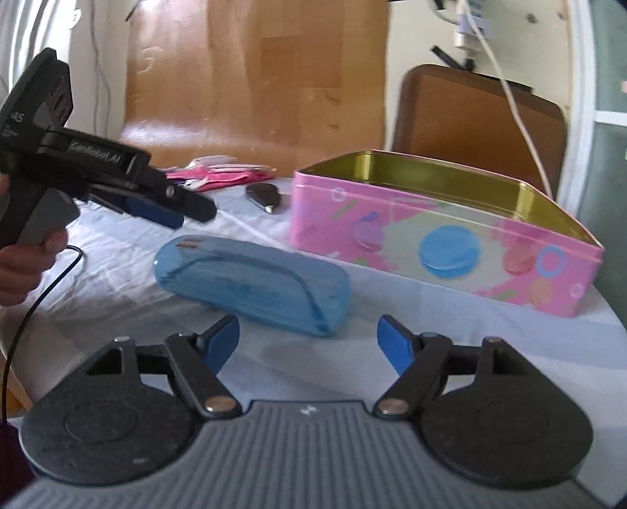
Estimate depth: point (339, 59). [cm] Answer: 48.1 centimetres.
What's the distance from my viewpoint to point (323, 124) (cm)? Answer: 55.4 centimetres.
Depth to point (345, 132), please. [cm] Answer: 54.7 centimetres.
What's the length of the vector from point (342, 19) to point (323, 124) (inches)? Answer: 9.1 inches.
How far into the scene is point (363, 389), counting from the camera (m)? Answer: 0.136 metres.
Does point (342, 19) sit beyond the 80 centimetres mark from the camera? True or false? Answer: False.
